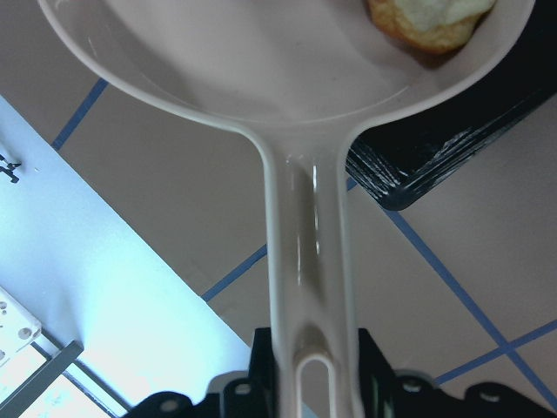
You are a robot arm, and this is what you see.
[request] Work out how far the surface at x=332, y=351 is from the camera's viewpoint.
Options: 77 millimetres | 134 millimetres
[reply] 134 millimetres
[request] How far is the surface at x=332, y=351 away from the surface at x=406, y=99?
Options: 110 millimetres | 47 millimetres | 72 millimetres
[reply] 110 millimetres
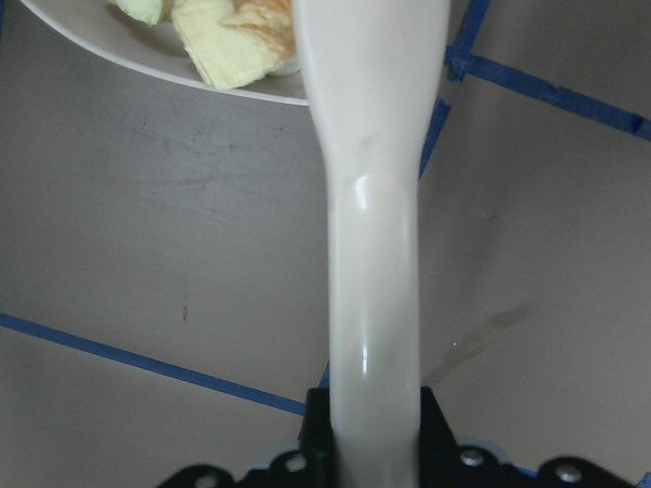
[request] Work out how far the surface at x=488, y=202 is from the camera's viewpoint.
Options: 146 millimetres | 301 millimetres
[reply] 301 millimetres
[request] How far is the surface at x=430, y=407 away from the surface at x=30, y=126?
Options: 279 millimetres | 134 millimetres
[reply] 279 millimetres
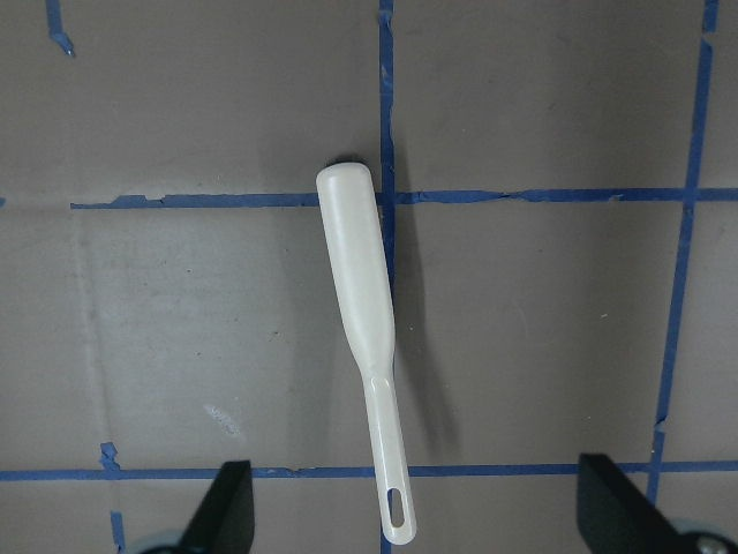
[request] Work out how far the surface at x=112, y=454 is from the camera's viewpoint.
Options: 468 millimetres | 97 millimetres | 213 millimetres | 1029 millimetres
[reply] 468 millimetres
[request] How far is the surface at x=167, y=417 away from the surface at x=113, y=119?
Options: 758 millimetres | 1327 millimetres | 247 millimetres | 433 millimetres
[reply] 247 millimetres
